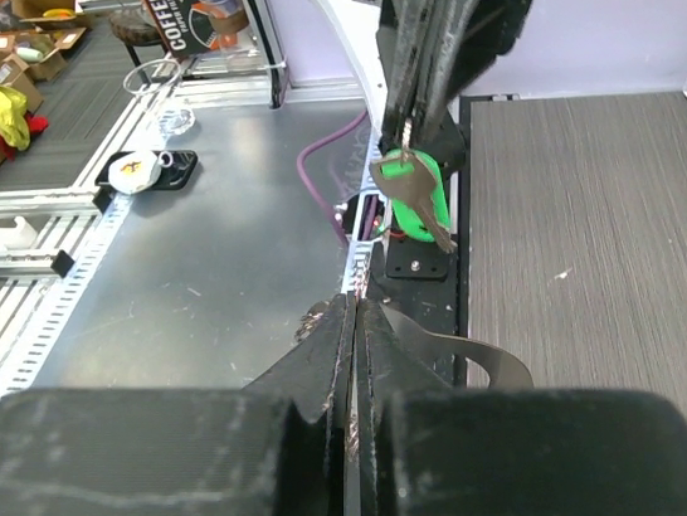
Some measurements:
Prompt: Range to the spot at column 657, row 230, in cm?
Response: ~53.2 cm

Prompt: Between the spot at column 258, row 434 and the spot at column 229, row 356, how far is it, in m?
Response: ~0.520 m

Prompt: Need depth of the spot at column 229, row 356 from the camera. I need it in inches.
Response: ~21.0 in

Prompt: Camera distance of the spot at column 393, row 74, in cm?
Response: ~16.3 cm

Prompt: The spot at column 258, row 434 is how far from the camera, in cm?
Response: ~3.5 cm

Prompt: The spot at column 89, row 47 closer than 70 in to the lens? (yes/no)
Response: No

